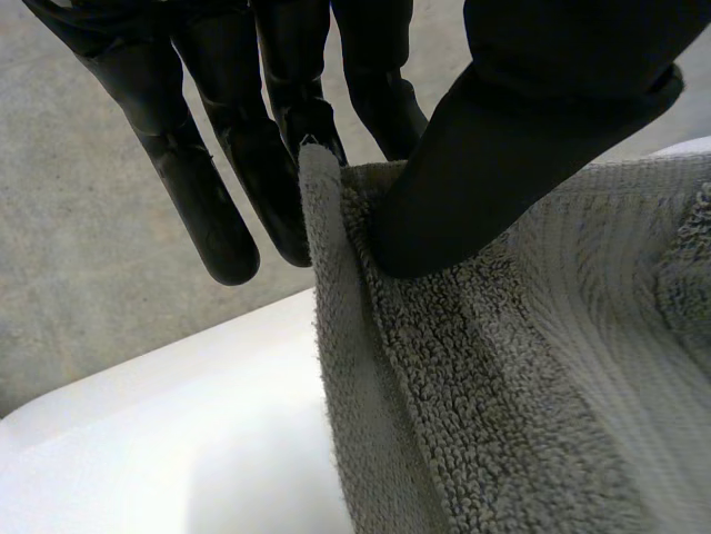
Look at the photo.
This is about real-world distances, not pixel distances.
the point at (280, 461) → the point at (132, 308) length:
38.0 centimeters
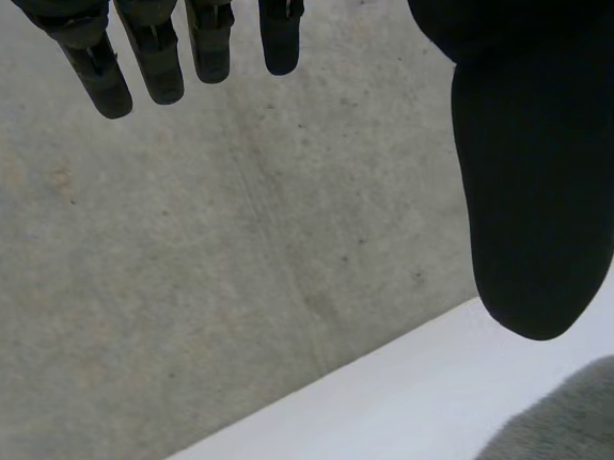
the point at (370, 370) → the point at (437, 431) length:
20.8 centimeters
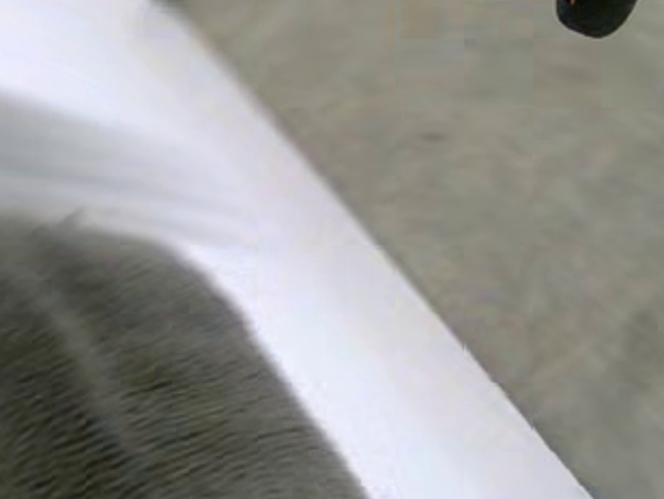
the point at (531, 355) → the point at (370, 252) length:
15.2 centimeters
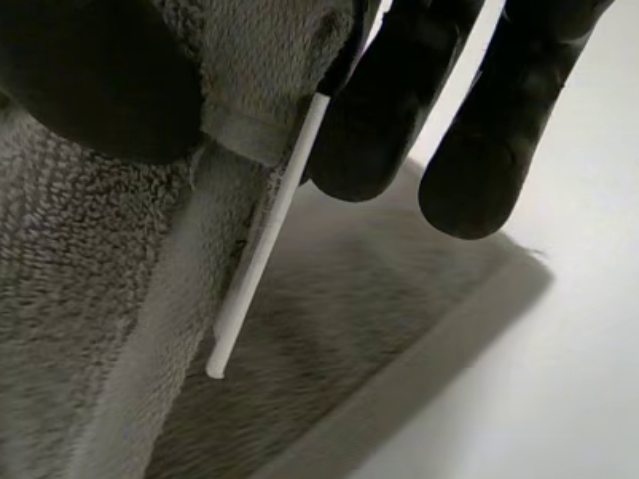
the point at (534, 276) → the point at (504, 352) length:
4.9 centimeters
